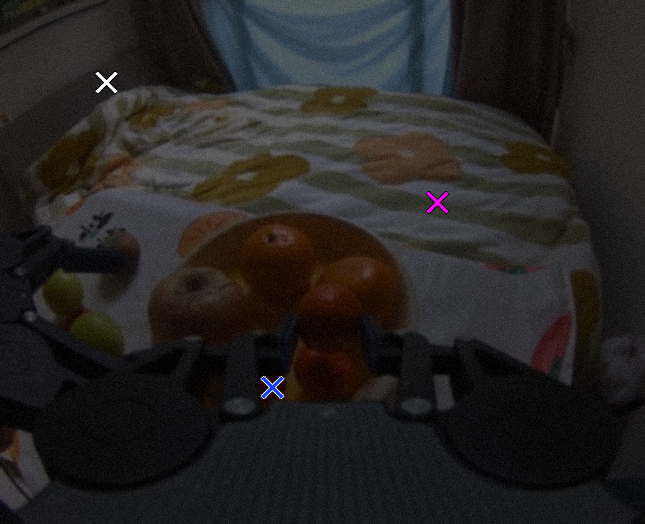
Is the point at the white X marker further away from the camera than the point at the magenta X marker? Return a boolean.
True

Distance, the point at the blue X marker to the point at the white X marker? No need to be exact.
171 cm

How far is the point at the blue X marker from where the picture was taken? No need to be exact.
17 cm

